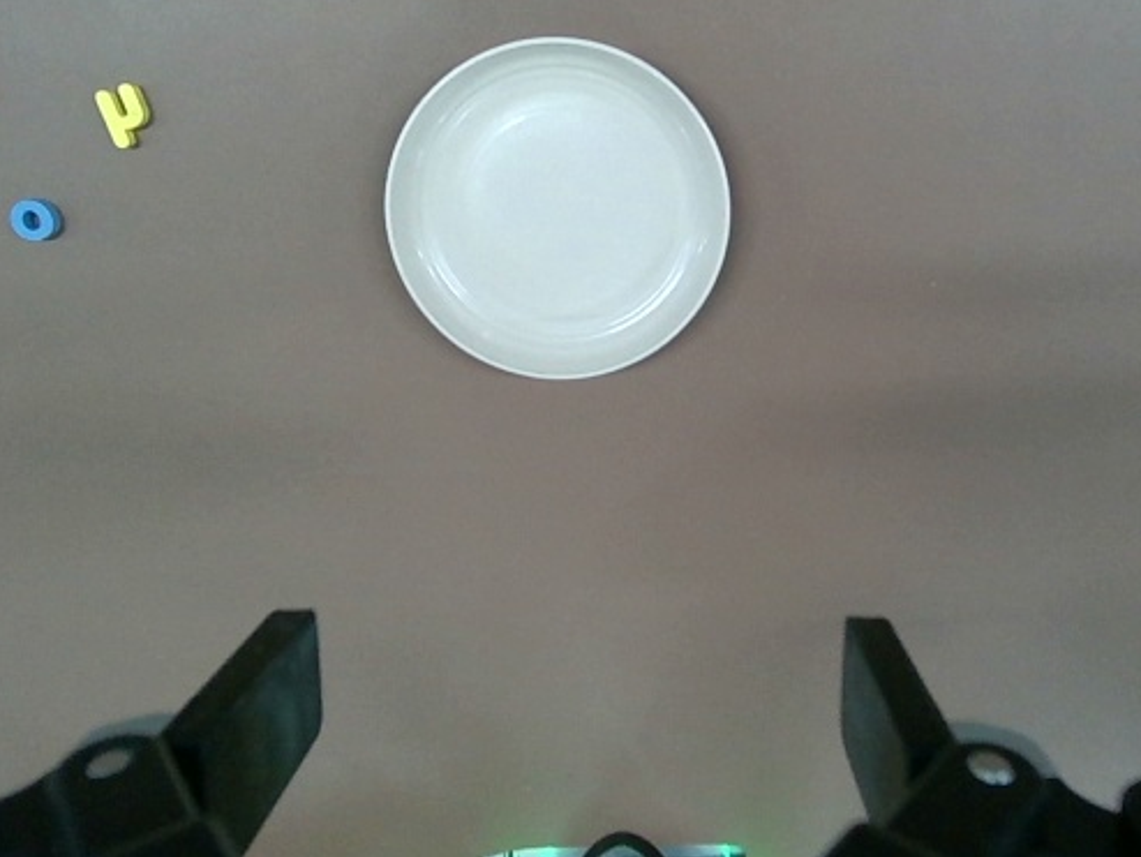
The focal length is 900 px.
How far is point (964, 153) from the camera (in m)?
0.533
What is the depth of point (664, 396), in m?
0.568
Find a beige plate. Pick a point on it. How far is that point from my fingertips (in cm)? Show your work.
Where the fingertips would meet: pixel (589, 636), depth ~ 16.4 cm
Beige plate: pixel (555, 206), depth ~ 53.5 cm
Forward = object depth - fingertip depth = 53.5 - 16.4 = 37.1 cm
Right of the fingertips ~ -4.4 cm
Down from the fingertips ~ -12.2 cm
Total distance = sqrt(forward**2 + right**2 + down**2) = sqrt(37.1**2 + (-4.4)**2 + (-12.2)**2) = 39.3 cm
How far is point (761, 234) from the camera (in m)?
0.543
